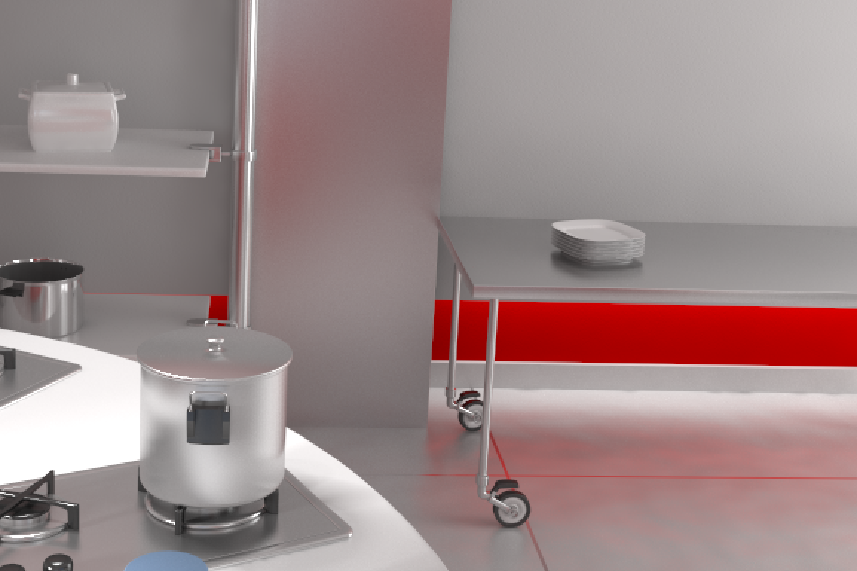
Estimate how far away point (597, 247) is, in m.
3.642
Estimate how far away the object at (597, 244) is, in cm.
365.0
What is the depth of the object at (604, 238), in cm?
364.8
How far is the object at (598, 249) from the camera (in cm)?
365.4
